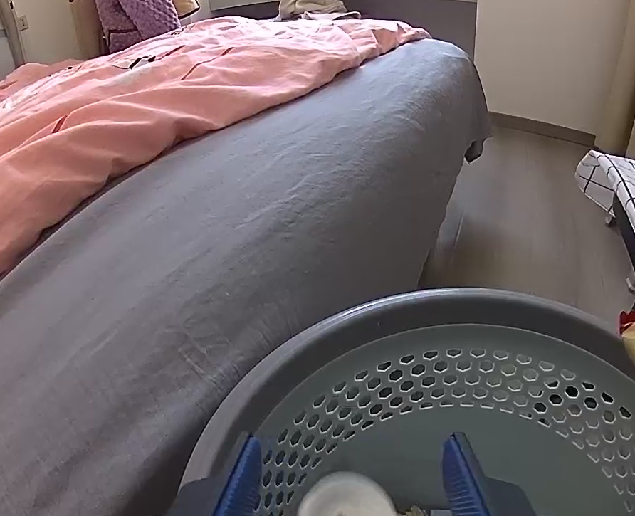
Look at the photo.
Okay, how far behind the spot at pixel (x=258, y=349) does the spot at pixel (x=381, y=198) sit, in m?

0.170 meters

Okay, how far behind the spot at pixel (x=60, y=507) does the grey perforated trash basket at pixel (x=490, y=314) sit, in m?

0.085 meters

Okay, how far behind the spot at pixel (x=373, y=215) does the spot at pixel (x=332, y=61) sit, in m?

0.150 meters

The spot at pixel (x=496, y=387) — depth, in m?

0.253 meters

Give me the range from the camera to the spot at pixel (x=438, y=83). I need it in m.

0.697 meters

